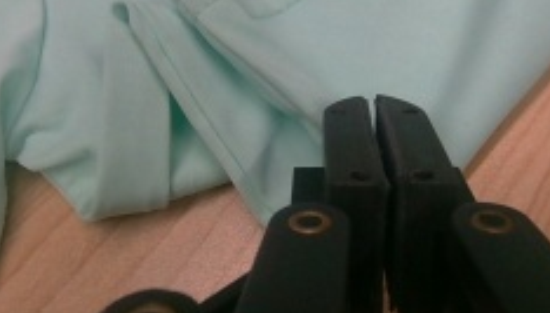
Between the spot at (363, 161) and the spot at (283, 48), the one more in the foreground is the spot at (363, 161).
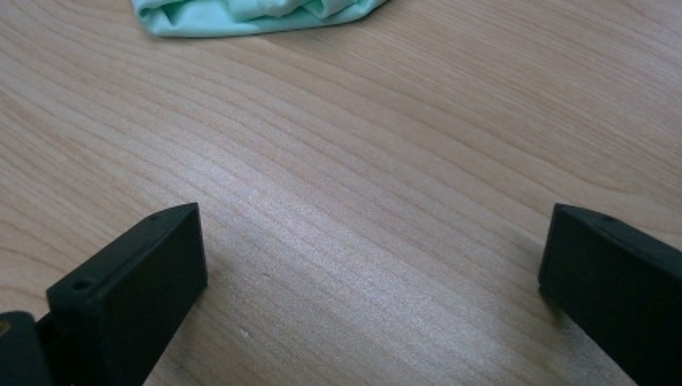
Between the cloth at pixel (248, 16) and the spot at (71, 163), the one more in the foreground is the spot at (71, 163).
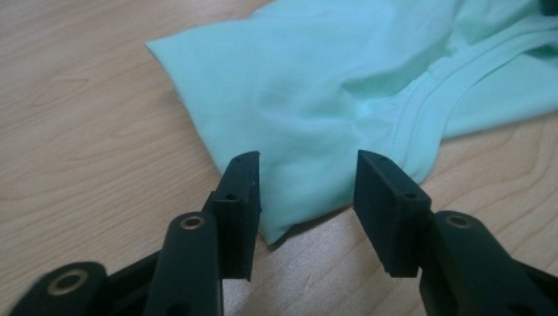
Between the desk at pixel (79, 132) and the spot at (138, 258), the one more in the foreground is the spot at (138, 258).
